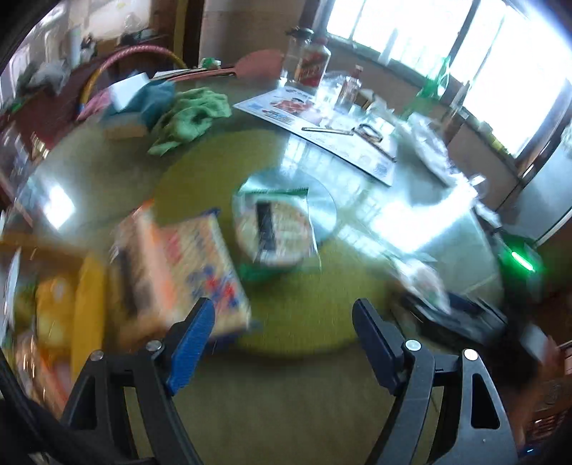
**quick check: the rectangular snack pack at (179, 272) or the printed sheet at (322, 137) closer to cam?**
The rectangular snack pack

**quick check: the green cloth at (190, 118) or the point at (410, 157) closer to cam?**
The green cloth at (190, 118)

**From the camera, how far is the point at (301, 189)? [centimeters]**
Roughly 24.7cm

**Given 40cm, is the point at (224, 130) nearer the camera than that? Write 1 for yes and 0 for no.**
1

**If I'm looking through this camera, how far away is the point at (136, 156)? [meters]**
Roughly 0.242m

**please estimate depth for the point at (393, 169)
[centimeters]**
Roughly 37.0cm

